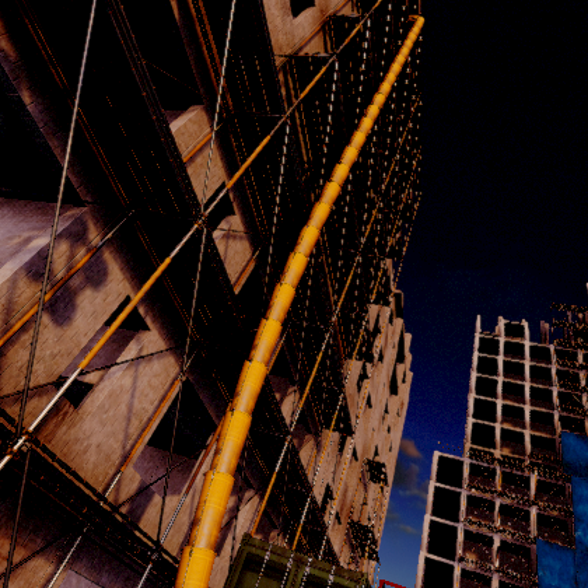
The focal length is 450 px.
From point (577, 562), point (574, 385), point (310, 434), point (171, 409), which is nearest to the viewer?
point (171, 409)

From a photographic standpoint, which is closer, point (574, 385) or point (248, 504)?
point (248, 504)

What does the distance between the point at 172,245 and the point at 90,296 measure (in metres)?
1.65

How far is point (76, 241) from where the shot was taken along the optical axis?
7.73m

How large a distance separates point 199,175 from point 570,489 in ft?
211

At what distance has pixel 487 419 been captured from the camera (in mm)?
74351

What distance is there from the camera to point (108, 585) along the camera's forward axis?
10.2 m

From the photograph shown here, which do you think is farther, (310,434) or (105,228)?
(310,434)

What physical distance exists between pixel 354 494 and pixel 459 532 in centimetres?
3245

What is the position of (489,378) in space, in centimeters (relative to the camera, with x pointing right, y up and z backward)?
(3194, -1314, -7287)

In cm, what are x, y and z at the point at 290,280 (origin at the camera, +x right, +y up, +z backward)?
(-4, 38, -1005)

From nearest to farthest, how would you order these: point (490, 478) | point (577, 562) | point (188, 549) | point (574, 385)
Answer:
1. point (188, 549)
2. point (577, 562)
3. point (490, 478)
4. point (574, 385)

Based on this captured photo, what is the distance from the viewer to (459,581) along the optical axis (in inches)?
2231

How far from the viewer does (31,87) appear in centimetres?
647

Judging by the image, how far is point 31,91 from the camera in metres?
6.48

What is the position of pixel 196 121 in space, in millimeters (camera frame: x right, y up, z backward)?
(-2195, 4006, -9962)

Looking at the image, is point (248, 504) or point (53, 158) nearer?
point (53, 158)

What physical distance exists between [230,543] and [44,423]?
970 cm

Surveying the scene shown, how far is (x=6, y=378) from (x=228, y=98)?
25.2 ft

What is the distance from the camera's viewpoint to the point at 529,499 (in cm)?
5508

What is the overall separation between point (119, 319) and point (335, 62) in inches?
399

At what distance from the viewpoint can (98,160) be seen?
295 inches

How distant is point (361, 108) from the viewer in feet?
57.9
